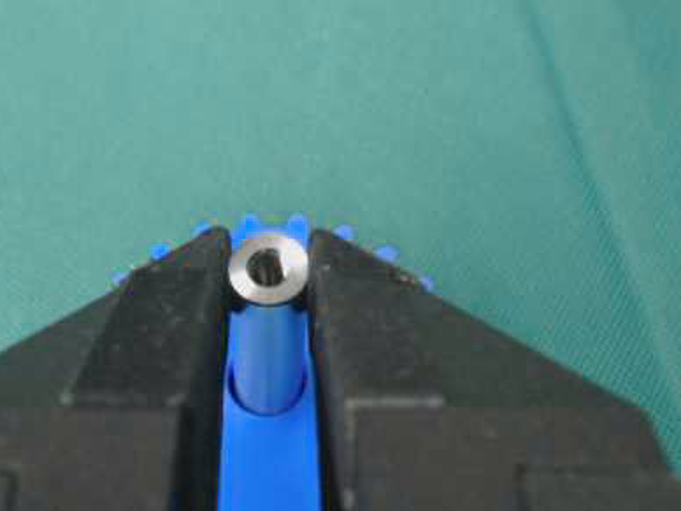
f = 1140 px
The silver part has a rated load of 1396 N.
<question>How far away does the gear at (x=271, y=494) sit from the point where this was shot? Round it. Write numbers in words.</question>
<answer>Nineteen centimetres</answer>
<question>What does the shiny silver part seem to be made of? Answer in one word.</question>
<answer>Metal</answer>
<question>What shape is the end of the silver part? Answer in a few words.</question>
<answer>Round with a central hole</answer>
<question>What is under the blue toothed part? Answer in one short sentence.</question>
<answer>A green cloth-like surface is under the blue toothed part.</answer>
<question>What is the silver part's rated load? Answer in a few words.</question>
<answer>1396 N</answer>
